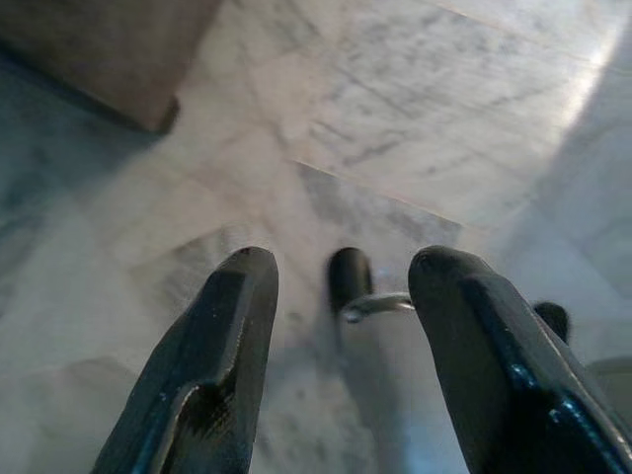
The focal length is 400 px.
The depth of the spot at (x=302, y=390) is 64.9 cm.
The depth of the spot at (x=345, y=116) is 65.1 cm.
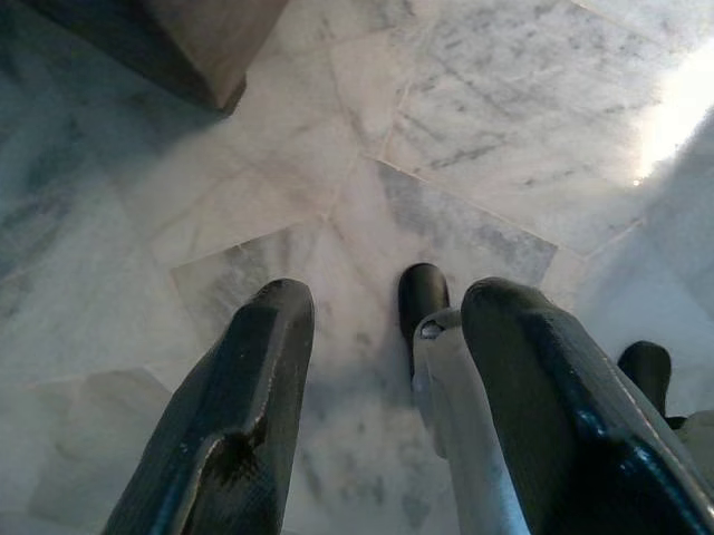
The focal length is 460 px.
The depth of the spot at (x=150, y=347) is 65.9 cm.
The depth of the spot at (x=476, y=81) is 63.7 cm.
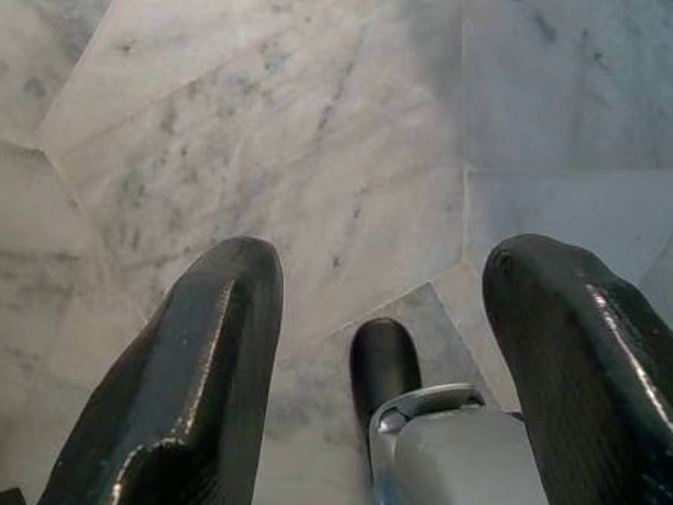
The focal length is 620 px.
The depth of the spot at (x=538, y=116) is 65.0 cm.
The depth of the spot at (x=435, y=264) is 65.3 cm.
